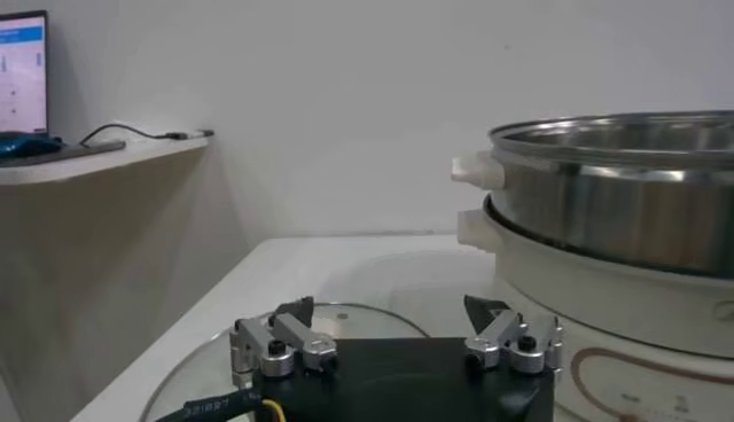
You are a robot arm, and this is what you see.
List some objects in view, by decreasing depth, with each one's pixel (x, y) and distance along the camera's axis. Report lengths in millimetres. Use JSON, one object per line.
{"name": "laptop", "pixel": [24, 108], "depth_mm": 725}
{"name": "blue computer mouse", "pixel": [14, 145], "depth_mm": 504}
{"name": "glass lid", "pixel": [205, 372], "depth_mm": 397}
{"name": "white electric cooker", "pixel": [641, 344], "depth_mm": 252}
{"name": "stainless steel steamer pot", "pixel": [655, 190], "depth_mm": 223}

